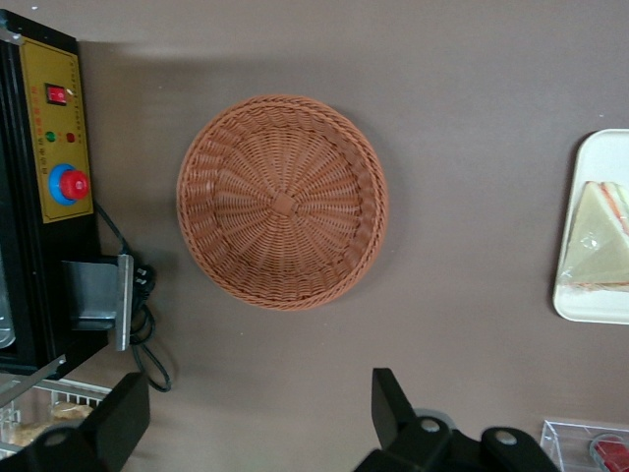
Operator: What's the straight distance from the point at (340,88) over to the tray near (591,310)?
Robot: Just about 0.476 m.
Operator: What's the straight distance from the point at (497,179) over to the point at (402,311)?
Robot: Just about 0.234 m.
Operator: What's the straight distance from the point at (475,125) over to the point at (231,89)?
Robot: Just about 0.342 m.
